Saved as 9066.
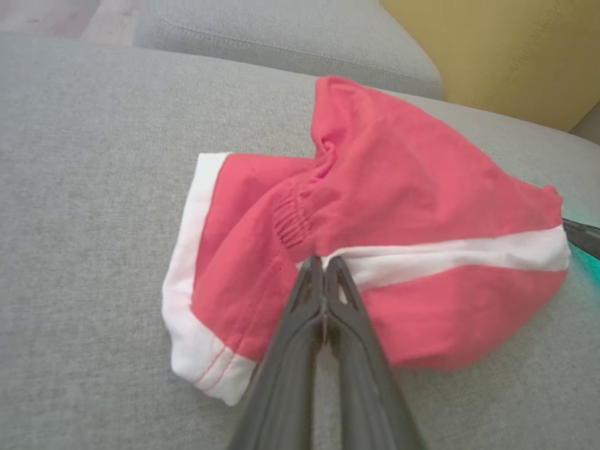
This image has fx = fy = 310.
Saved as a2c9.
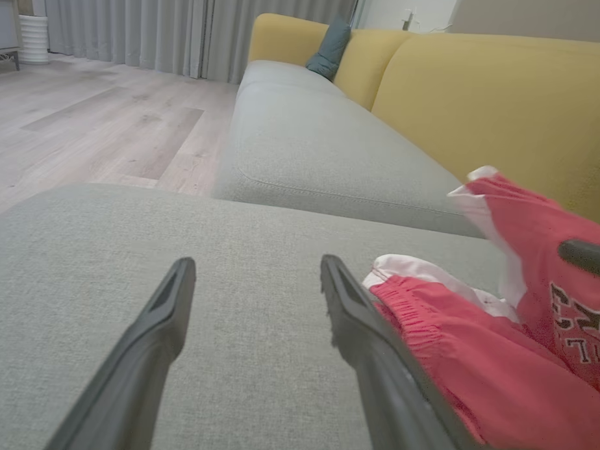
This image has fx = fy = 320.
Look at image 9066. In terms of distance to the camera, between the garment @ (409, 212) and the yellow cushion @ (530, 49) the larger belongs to the yellow cushion.
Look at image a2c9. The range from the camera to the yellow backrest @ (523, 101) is 73.4 centimetres.
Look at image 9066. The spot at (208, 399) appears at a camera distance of 12.0 centimetres.
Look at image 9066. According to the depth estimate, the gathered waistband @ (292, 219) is 11.5 centimetres from the camera.
